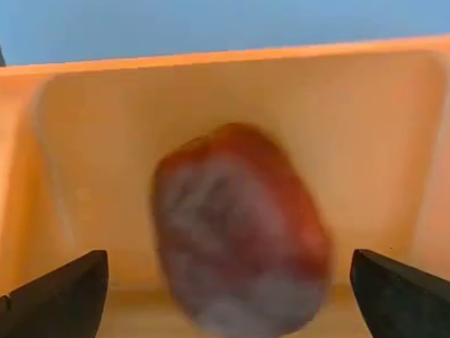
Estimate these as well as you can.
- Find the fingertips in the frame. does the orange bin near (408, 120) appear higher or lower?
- The orange bin near (408, 120) is higher in the frame.
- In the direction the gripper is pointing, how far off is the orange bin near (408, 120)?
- 0.052 m along the approach axis.
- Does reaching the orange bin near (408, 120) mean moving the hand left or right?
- Right, as far as I can tell.
